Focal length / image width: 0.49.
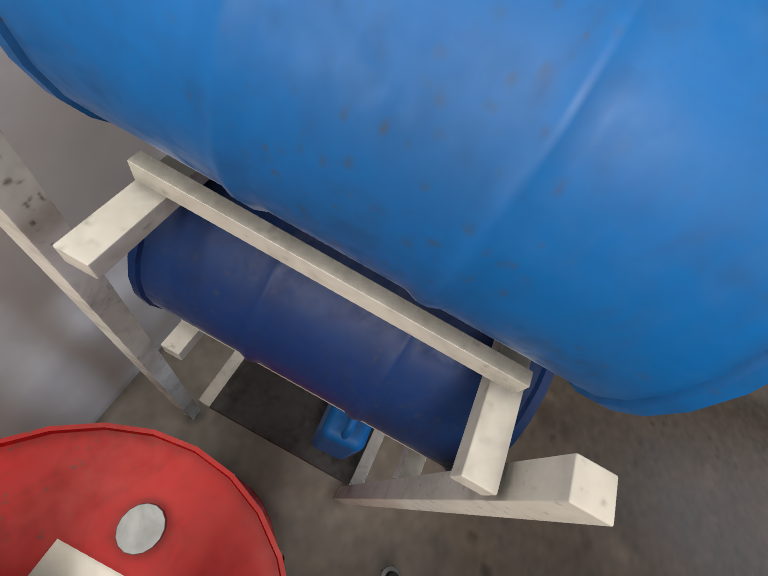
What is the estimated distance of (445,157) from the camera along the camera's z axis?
21.8cm

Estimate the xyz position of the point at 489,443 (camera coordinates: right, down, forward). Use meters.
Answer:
(0.107, 0.158, 0.394)

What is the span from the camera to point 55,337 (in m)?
0.87

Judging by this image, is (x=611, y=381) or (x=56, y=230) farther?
(x=56, y=230)

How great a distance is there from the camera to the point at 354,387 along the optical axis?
54.5cm

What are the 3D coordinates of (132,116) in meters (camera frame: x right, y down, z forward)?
(-0.191, -0.130, 0.294)

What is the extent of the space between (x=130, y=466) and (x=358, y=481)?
0.79 metres

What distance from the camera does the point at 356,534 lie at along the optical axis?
1.28 meters

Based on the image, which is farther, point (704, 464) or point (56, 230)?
point (704, 464)

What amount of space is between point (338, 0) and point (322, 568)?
145.8 centimetres

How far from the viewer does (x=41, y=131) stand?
60.8 centimetres

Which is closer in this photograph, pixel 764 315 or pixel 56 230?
pixel 764 315

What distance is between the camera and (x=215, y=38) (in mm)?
215

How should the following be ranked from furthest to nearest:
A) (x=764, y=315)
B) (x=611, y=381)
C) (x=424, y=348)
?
(x=424, y=348)
(x=611, y=381)
(x=764, y=315)

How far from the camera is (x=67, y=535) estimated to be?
1.549 feet

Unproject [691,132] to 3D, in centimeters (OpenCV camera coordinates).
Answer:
(15.3, -7.7, 19.3)

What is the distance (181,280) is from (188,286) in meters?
0.01

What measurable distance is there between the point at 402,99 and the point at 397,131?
0.02 m

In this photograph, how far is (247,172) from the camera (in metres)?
0.28

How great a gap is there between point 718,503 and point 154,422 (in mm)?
2319

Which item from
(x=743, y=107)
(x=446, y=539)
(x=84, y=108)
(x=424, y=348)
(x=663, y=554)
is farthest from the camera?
(x=663, y=554)

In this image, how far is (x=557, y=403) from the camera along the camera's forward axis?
171.7cm

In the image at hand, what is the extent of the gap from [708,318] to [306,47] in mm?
272
